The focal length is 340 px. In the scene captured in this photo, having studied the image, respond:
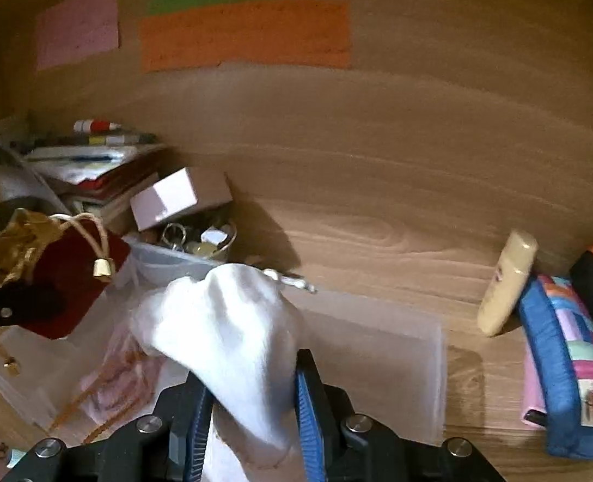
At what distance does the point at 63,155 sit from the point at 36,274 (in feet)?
0.65

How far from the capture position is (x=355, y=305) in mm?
212

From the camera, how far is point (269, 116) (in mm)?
294

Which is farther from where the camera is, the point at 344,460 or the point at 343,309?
the point at 343,309

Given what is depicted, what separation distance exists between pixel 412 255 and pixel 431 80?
0.17 meters

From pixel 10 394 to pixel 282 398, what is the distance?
192 mm

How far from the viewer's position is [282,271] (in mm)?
363

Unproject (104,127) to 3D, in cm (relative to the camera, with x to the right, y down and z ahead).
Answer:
(-20.4, -13.1, 31.1)

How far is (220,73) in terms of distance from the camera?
0.28 metres

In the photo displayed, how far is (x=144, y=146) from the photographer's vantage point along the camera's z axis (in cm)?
29.4

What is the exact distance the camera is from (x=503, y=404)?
8.39 inches

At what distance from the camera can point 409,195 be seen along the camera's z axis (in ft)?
0.98

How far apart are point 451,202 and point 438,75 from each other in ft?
0.38

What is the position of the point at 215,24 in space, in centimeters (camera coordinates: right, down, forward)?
(-6.5, -20.2, 25.8)

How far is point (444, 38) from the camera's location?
0.22m

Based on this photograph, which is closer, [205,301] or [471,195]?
[205,301]

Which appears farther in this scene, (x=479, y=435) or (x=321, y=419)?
(x=479, y=435)

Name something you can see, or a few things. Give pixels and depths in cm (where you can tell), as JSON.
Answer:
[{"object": "blue pouch", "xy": [576, 373]}, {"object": "white cloth pouch", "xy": [233, 330], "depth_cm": 11.1}, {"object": "cream bottle", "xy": [505, 286], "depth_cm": 25.5}]
